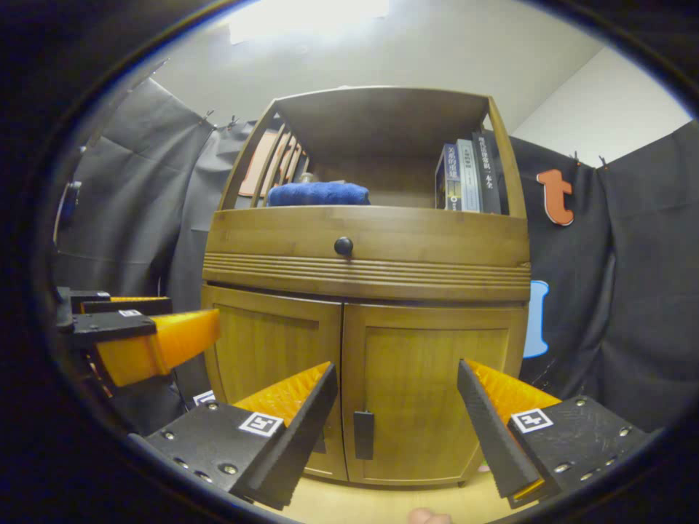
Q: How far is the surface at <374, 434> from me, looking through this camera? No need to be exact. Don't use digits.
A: Twenty-seven centimetres
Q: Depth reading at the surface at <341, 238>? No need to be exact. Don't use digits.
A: Thirty centimetres
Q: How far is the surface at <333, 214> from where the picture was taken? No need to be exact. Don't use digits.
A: Thirty-three centimetres
